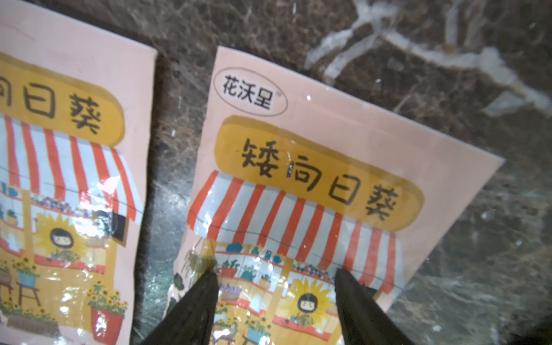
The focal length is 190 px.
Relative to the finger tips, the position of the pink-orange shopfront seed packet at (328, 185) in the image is higher.
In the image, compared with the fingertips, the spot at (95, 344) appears lower.
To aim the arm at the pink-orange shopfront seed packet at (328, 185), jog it 2 cm to the right and 5 cm up.
